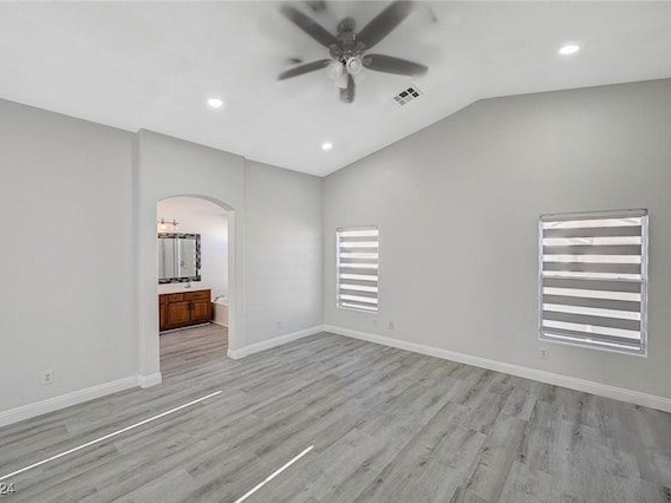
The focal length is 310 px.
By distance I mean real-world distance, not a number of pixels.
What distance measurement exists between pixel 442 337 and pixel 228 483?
3406mm

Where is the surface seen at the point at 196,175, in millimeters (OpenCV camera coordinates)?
(-1865, -1021, 4055)

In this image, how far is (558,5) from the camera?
2.43 meters

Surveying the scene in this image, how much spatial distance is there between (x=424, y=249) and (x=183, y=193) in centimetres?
352

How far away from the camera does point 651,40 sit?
8.93 ft

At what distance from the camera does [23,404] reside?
284 cm

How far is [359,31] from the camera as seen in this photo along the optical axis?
97.3 inches

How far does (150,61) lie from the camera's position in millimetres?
2602

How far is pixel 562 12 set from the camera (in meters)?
2.50

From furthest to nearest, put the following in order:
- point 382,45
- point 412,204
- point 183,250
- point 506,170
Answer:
point 183,250 → point 412,204 → point 506,170 → point 382,45

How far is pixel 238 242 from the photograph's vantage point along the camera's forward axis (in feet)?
15.1

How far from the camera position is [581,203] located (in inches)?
142

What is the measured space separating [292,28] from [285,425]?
11.3ft

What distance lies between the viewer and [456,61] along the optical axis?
3.22 meters

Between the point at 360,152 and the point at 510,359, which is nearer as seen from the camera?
the point at 510,359

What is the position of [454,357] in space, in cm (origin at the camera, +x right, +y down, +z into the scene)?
(169, 151, 446)

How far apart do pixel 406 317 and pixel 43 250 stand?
4.63 meters

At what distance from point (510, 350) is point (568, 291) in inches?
39.1

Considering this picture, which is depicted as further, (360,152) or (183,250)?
(183,250)

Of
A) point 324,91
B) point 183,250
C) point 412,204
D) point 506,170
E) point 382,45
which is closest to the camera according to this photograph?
point 382,45

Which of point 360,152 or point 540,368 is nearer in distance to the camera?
point 540,368

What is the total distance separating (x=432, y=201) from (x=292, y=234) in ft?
7.94

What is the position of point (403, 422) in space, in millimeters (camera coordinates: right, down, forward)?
(639, 1618, 2932)
